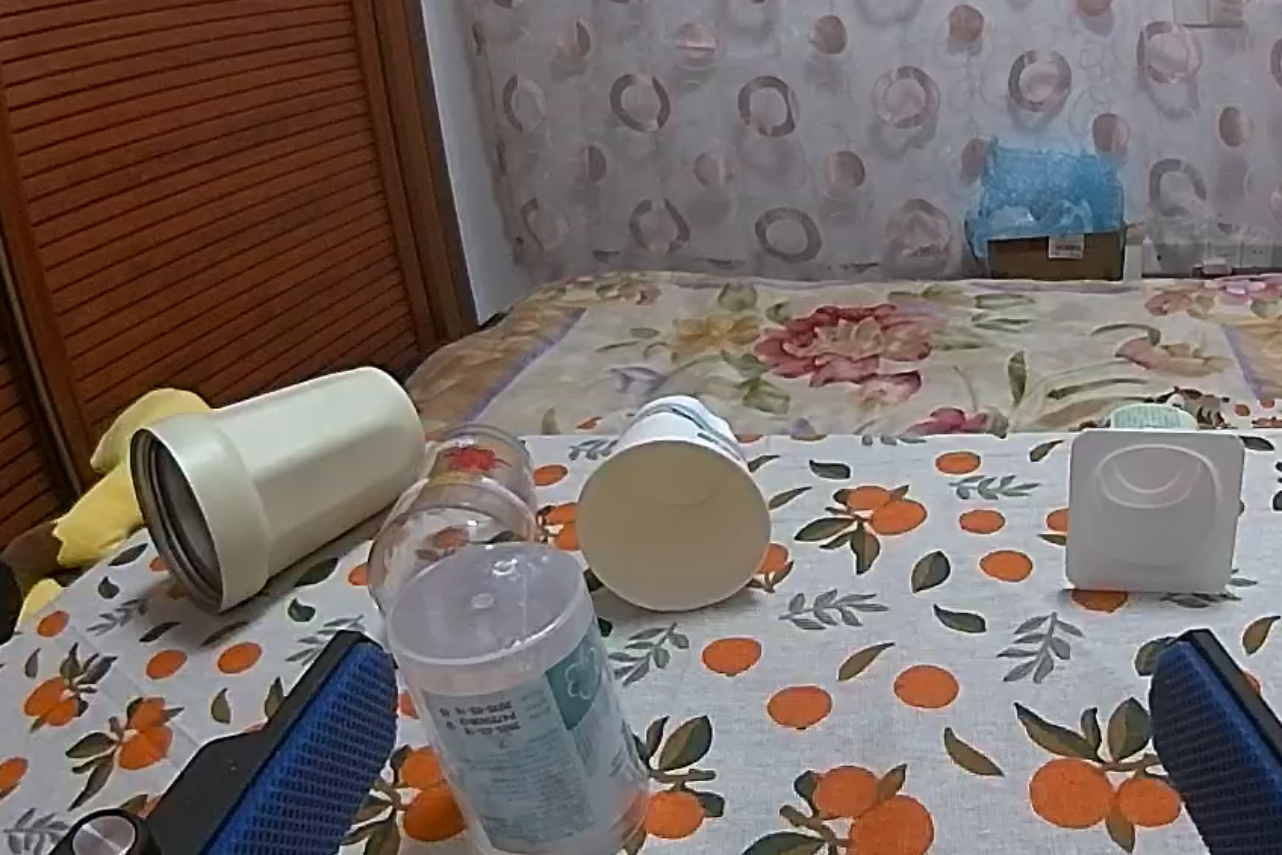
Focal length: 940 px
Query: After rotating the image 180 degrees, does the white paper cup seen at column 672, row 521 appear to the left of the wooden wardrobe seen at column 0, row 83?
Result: yes
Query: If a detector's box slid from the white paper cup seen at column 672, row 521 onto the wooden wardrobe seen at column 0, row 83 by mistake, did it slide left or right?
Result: left
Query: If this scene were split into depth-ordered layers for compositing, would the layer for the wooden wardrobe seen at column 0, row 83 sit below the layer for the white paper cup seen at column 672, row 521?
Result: yes
